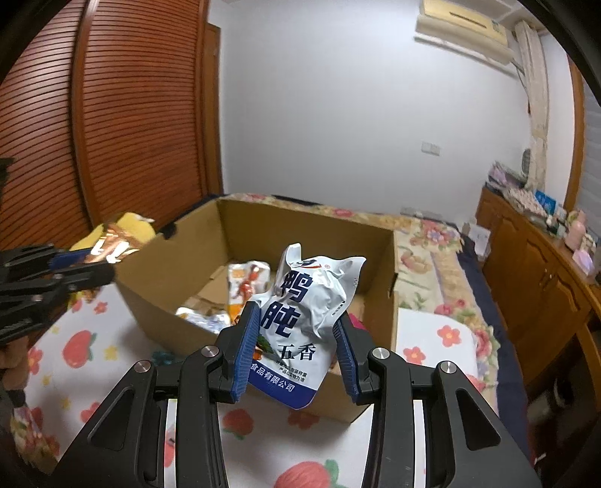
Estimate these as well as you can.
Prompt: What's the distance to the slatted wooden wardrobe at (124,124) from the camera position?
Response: It's 61.4 cm away.

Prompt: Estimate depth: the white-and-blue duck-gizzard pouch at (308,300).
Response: Its depth is about 11.2 cm.

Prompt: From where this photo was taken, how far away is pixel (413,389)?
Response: The camera is 6.3 cm from pixel (413,389).

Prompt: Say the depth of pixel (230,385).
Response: Somewhere near 6.5 cm.

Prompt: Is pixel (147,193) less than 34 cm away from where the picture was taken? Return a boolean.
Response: false

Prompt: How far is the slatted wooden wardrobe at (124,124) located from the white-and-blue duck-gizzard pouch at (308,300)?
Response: That's roughly 97.0 cm.

